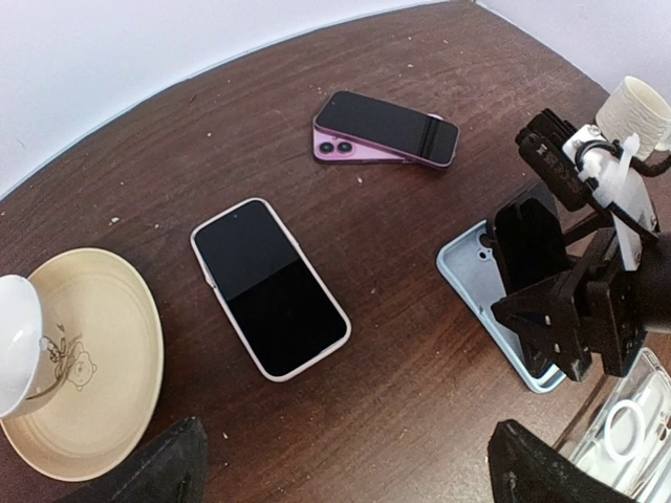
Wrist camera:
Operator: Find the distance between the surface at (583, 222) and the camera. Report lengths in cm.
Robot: 21.3 centimetres.
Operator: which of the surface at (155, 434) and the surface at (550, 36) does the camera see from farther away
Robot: The surface at (550, 36).
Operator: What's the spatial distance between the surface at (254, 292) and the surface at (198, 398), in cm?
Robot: 9.4 centimetres.
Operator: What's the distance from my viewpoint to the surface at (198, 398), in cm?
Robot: 23.9 centimetres.
